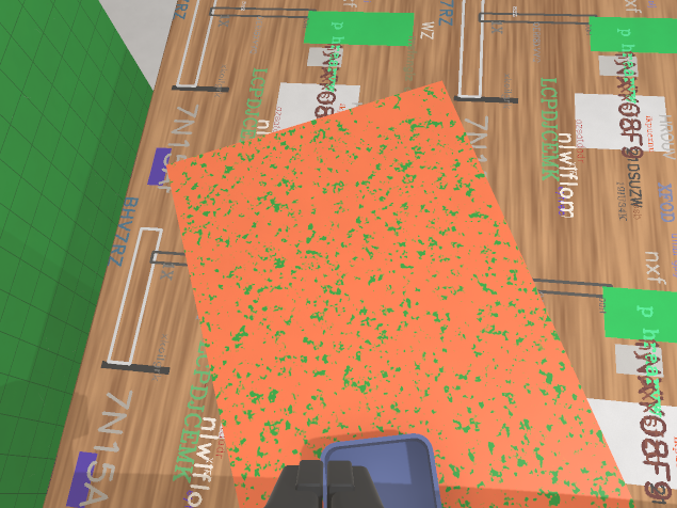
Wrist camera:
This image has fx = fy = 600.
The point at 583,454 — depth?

0.450 m

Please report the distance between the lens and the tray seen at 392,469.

0.455 m

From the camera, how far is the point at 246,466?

0.468 m

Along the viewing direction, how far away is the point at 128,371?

0.505 m

